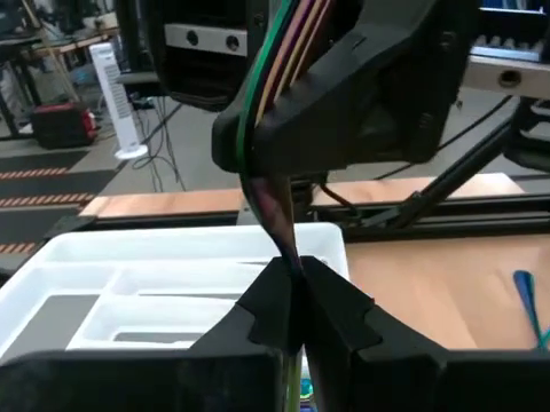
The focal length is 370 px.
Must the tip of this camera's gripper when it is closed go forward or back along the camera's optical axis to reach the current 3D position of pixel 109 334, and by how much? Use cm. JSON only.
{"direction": "forward", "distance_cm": 26.9}

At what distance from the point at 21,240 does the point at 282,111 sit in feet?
7.70

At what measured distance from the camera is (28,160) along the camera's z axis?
2.90 metres

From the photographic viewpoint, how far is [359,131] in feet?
0.36

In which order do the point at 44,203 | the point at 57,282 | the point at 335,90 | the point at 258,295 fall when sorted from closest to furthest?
the point at 258,295 < the point at 335,90 < the point at 57,282 < the point at 44,203

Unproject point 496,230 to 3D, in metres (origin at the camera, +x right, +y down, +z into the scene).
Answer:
(0.275, 0.031, 0.463)

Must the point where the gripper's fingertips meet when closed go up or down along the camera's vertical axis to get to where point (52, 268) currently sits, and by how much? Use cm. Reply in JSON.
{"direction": "down", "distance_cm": 5.3}

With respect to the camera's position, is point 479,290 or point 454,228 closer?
point 479,290

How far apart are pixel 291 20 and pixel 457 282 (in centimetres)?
38.8

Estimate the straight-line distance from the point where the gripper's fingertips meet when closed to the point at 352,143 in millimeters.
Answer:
42

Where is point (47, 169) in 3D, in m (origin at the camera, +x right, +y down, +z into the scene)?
(-1.715, -0.272, 2.742)

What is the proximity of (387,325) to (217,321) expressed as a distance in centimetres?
34.1

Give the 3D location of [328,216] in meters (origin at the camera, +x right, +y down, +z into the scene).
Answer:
(0.071, 0.015, 0.503)

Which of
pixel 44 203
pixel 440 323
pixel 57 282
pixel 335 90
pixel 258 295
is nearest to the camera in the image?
pixel 258 295

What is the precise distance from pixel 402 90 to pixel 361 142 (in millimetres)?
20

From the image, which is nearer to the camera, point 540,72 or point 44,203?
point 540,72

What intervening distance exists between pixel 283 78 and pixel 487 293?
384mm

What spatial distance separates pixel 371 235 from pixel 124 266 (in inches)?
11.95

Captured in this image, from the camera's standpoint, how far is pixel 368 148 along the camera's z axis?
0.381ft

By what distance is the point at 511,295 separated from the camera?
14.96 inches

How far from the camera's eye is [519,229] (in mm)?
462

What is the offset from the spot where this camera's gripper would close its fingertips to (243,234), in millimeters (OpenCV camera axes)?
(-46, 14, 335)

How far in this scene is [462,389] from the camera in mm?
37

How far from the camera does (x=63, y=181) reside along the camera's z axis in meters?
2.55

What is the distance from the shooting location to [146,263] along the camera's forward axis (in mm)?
417

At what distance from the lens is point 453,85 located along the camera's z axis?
0.11 meters
